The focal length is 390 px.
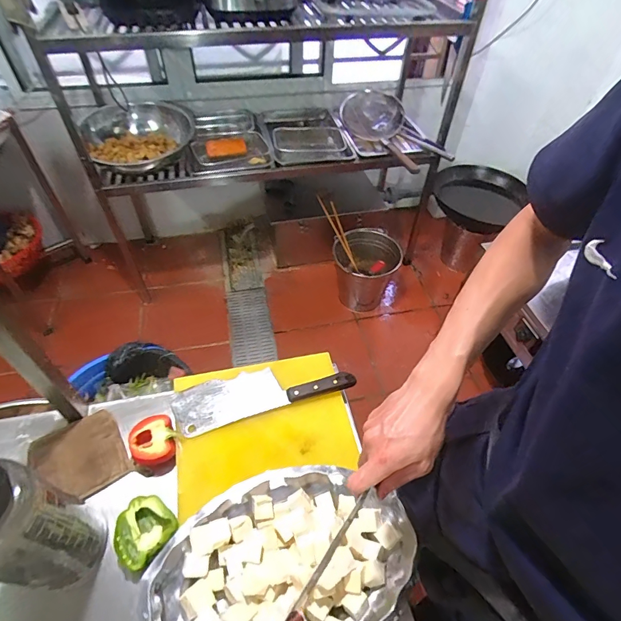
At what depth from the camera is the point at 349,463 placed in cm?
61.6

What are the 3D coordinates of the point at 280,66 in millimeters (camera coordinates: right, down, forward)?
(-138, -1124, 1787)

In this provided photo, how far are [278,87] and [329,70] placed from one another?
265mm

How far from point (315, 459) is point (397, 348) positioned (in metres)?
1.191

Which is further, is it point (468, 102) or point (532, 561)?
point (468, 102)

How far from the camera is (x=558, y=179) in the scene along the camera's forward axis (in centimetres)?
35.7

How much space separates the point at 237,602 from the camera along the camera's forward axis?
19.19 inches

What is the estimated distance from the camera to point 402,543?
547 mm

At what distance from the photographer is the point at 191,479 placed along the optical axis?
606mm

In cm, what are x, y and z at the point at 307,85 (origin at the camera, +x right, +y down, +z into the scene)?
(-1.5, -107.2, 185.2)

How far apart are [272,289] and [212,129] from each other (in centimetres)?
77.2

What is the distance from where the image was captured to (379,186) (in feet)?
7.439

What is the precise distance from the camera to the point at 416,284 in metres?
2.132

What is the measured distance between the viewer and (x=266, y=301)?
1.923 meters

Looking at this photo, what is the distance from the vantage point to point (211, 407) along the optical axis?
68.4 cm

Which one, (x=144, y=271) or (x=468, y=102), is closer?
(x=468, y=102)

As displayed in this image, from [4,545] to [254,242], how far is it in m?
1.925

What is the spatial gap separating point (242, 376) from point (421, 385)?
0.399 m

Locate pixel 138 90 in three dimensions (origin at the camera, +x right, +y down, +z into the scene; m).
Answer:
(-0.696, -0.889, 1.572)

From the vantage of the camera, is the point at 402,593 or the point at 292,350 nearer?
the point at 402,593

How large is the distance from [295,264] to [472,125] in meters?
1.120

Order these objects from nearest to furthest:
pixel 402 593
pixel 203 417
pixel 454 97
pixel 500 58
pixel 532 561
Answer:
pixel 532 561 → pixel 402 593 → pixel 203 417 → pixel 454 97 → pixel 500 58

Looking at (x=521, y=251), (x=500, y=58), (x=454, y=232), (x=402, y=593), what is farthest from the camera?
(x=454, y=232)
